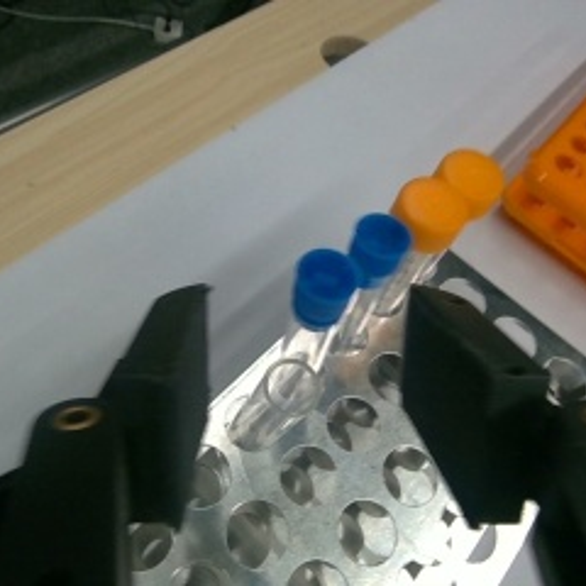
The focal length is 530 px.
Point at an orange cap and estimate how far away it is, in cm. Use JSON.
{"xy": [428, 208], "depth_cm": 15.2}
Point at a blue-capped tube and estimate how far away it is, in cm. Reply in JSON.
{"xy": [279, 406], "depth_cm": 17.3}
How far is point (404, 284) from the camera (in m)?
0.186
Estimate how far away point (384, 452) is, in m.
0.171
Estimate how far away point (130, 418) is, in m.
0.072
